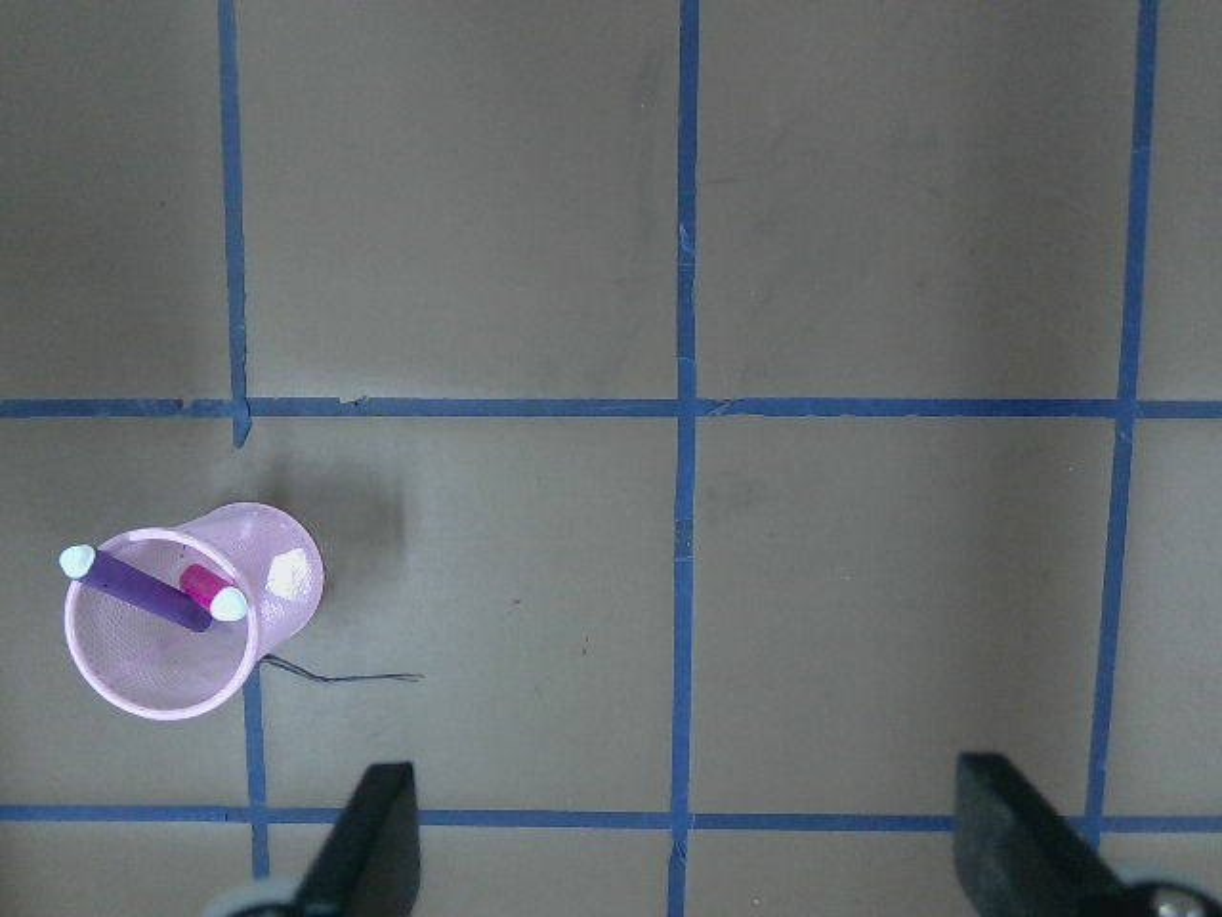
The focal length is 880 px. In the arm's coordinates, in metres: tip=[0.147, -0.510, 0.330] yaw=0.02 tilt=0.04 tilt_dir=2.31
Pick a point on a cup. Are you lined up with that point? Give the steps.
Cup: pixel (266, 574)
Going straight down, the gripper lands at: (656, 527)
Gap right in the image ≈ -0.196 m
Gap up in the image ≈ -0.012 m
Image right, in the arm's axes = (cos(yaw), sin(yaw)) = (cos(0.02), sin(0.02)) = (1.000, 0.020)
Image up, in the arm's axes = (-sin(yaw), cos(yaw)) = (-0.020, 1.000)
Move = gap right × image right + gap up × image up = -0.196 × (1.000, 0.020) + (-0.012) × (-0.020, 1.000) = (-0.196, -0.016) m
New position = tip + move = (0.147, -0.510) + (-0.196, -0.016) = (-0.049, -0.526) m
Length of the move = √((-0.196)² + (-0.016)²) = 0.197 m
Lined up (within 0.02 m)? 0.197 ≥ 0.02, so no
